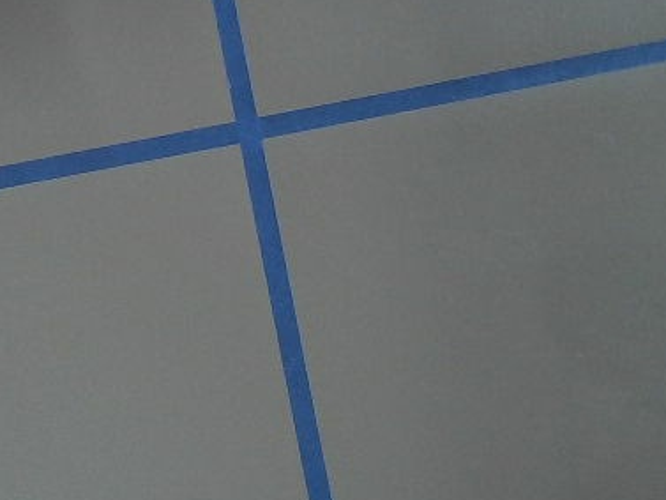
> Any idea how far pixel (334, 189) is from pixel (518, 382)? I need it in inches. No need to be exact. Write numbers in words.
Five inches
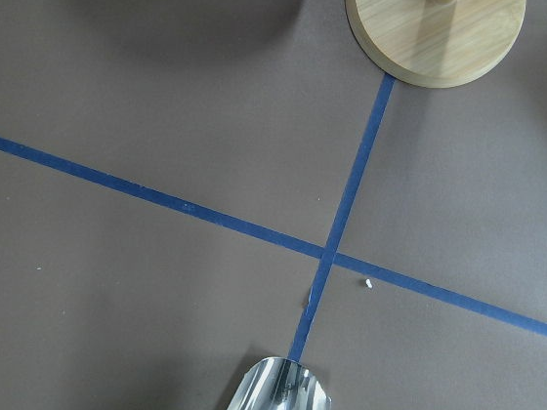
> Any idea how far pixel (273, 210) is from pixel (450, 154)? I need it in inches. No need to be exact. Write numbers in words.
Six inches
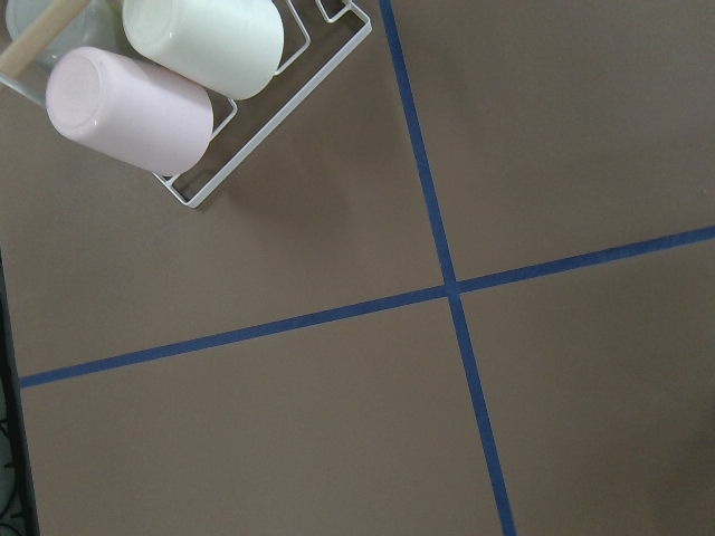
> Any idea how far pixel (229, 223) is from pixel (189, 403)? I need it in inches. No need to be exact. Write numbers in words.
Six inches
